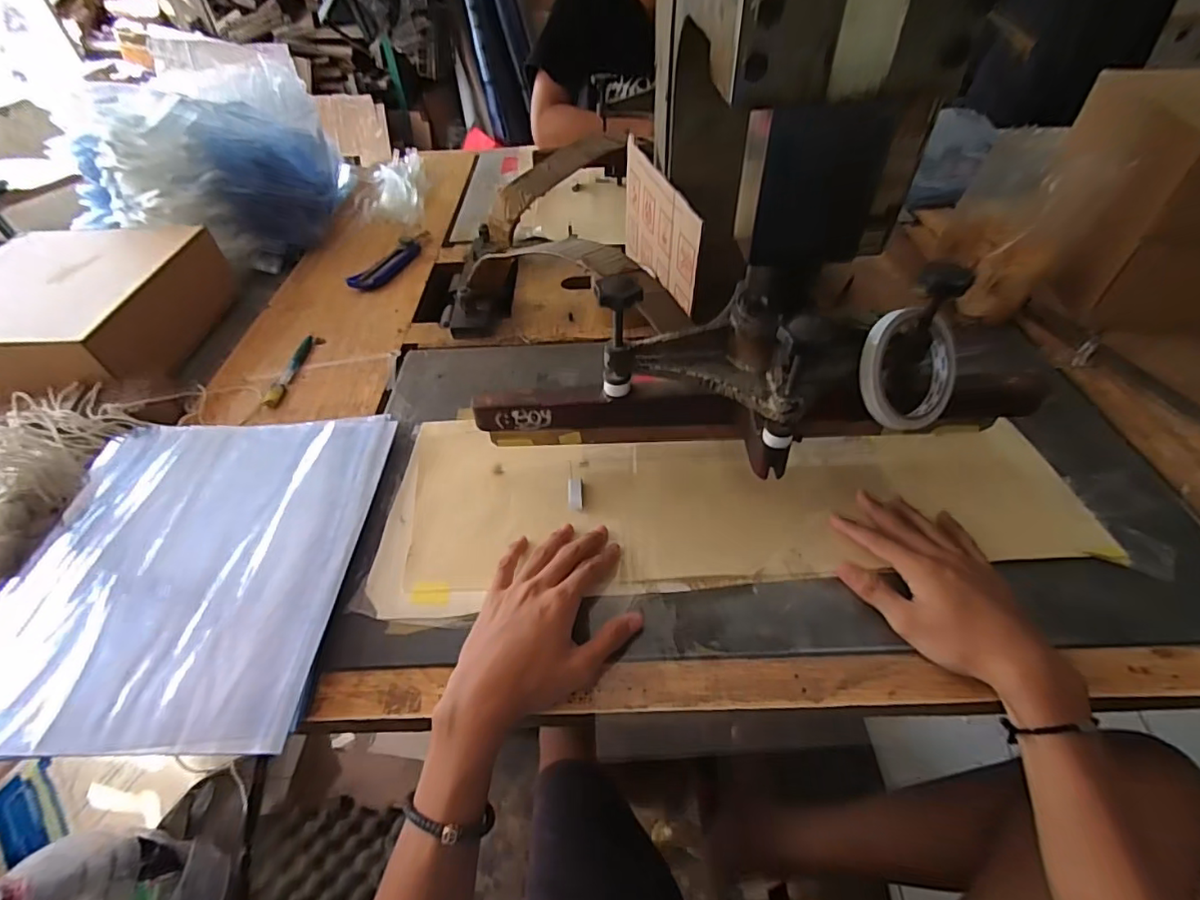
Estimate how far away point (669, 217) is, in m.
0.649
